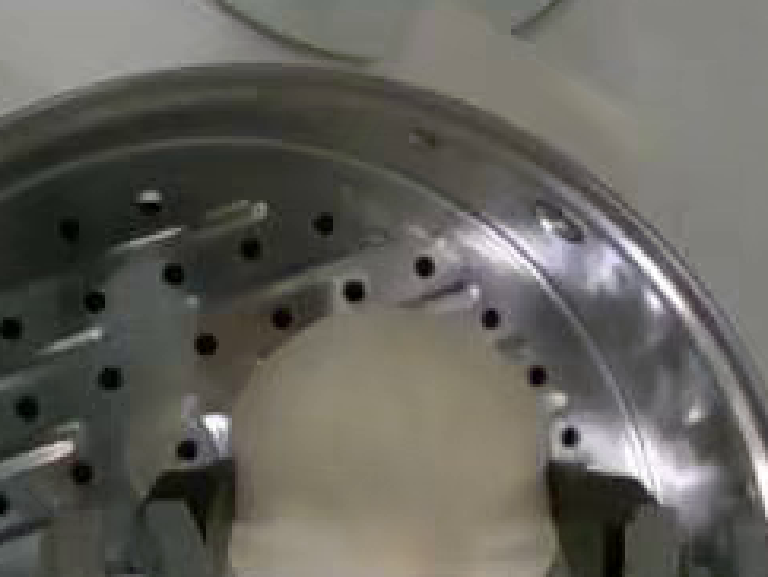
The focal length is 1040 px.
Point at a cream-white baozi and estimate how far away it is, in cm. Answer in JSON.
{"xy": [382, 432], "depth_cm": 22.5}
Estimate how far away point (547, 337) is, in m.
0.314
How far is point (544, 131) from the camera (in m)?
0.284
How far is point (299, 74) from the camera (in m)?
0.250
